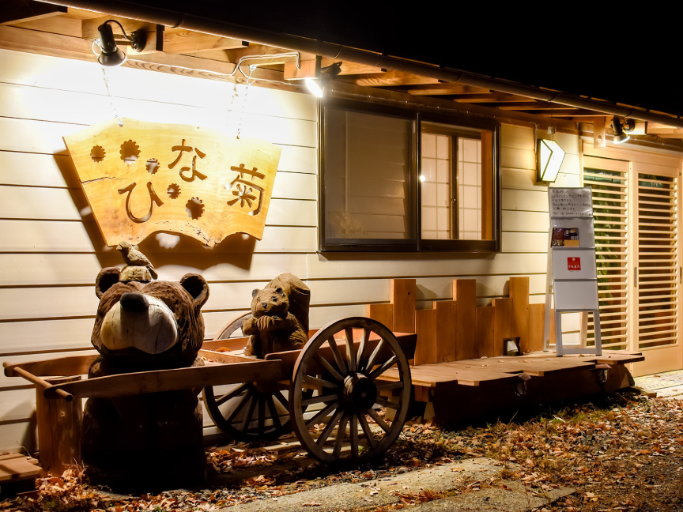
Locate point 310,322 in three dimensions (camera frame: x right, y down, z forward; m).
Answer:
(-0.28, 0.61, 5.96)

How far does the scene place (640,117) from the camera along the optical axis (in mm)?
7123

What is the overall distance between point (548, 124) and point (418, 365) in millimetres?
3401

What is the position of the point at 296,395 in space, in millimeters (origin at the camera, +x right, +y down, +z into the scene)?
(-290, 910, 4296)

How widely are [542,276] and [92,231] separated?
5160mm

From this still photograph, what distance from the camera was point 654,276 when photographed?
8.88 m

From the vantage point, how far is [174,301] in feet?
13.3

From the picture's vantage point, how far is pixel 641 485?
14.0ft

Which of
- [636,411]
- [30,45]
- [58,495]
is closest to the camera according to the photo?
[58,495]

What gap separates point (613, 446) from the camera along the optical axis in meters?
5.31

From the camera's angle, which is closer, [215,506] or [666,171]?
[215,506]

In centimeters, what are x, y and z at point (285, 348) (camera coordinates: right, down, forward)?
(-40, 66, 469)

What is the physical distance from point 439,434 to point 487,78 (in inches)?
124

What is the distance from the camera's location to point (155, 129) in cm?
515

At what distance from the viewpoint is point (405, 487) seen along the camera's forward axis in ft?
13.8

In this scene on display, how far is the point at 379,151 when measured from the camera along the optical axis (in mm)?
7876

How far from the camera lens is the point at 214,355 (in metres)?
4.72

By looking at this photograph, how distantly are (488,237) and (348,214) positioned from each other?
1.64 m

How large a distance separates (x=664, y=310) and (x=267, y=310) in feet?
21.7

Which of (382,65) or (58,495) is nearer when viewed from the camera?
(58,495)

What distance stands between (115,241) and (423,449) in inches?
112

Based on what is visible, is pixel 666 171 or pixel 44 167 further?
pixel 666 171

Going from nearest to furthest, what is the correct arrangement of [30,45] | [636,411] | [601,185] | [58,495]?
[58,495]
[30,45]
[636,411]
[601,185]
